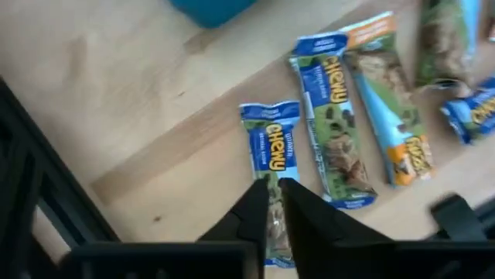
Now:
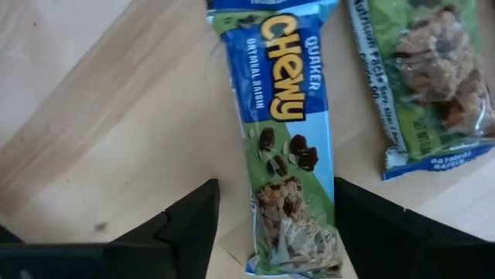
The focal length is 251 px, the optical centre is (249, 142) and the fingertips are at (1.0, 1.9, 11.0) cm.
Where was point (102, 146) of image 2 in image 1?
[172, 172]
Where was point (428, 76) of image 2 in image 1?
[339, 159]
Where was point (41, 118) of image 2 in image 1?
[143, 153]
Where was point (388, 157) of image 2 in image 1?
[324, 197]
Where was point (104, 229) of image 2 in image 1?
[160, 221]
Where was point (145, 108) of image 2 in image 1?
[201, 154]
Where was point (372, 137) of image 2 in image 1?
[317, 185]
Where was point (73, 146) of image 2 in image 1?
[152, 171]
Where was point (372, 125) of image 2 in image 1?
[317, 179]
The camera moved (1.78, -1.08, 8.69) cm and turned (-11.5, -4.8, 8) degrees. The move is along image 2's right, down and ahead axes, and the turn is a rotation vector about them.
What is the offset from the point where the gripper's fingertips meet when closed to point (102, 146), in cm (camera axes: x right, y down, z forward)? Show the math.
Match in image 1: (172, 172)
Lens distortion: small
Corrected for the turn = (172, 172) rotated by (11.5, 4.8, -8) degrees = (196, 130)
Disparity in x = 196 - 102 = 94 px
Pixels from centre = 196 - 249 = -53 px
Depth = (focal length · move right - pixels from centre · move ahead) / disparity = (251 · 1.78 - (-53) · 8.69) / 94 = (446.78 - (-460.57)) / 94 = 907.35 / 94 = 9.7 cm
Right of the camera = (x - centre x) · depth / focal length = (102 - 249) · 9.7 / 251 = -5.7 cm
Down from the camera = (y - centre y) · depth / focal length = (146 - 142) · 9.7 / 251 = 0.2 cm
Offset = (right, down, depth) - fingertips = (-5.7, 0.2, 9.7) - (1.0, 1.9, 11.0) = (-6.7, -1.7, -1.3) cm
Would the fingertips close on that exact spot? no
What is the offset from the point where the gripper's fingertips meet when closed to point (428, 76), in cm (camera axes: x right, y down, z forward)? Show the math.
Match in image 1: (339, 159)
Lens distortion: small
Corrected for the turn = (339, 159) rotated by (11.5, 4.8, -8) degrees = (363, 93)
Disparity in x = 363 - 428 = -65 px
Pixels from centre = 363 - 249 = 114 px
Depth = (focal length · move right - pixels from centre · move ahead) / disparity = (251 · 1.78 - 114 · 8.69) / (-65) = (446.78 - 990.66) / (-65) = -543.88 / (-65) = 8.4 cm
Right of the camera = (x - centre x) · depth / focal length = (428 - 249) · 8.4 / 251 = 6.0 cm
Down from the camera = (y - centre y) · depth / focal length = (76 - 142) · 8.4 / 251 = -2.2 cm
Offset = (right, down, depth) - fingertips = (6.0, -2.2, 8.4) - (1.0, 1.9, 11.0) = (5.0, -4.1, -2.6) cm
Would the fingertips close on that exact spot? no
